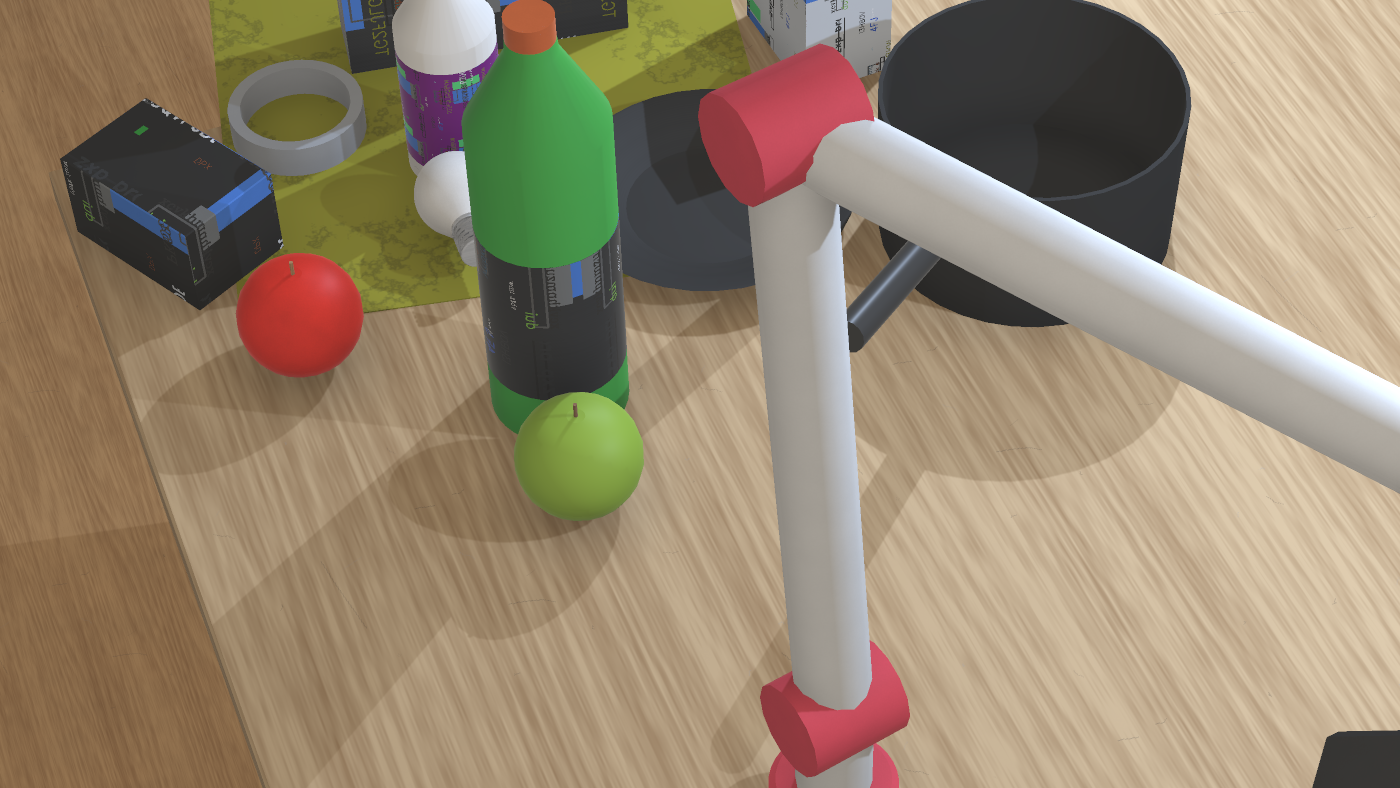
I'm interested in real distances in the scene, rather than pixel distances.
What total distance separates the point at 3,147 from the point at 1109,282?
205.5 centimetres

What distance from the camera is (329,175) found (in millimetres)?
2066

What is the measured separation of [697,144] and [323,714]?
1.717ft

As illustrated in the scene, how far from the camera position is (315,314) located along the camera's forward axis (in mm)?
1887

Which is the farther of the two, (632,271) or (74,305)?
(74,305)

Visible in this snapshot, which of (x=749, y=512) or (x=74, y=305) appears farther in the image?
(x=74, y=305)

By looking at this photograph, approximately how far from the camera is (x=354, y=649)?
1788mm

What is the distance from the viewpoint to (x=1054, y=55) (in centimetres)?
203.4

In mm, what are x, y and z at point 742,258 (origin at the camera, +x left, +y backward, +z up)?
(-28, -1996, 89)

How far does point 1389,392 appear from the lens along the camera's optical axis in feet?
4.437

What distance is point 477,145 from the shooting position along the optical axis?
173.5cm

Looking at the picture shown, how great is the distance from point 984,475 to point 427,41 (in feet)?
1.511

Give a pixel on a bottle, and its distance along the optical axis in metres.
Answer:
[545,222], 1.754 metres

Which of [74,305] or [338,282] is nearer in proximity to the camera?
[338,282]

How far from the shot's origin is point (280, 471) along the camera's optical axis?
1.885 metres

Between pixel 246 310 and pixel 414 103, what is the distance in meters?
0.202

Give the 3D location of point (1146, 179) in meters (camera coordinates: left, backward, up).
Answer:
(-0.279, -1.887, 0.134)

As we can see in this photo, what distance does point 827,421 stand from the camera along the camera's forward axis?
1462 millimetres
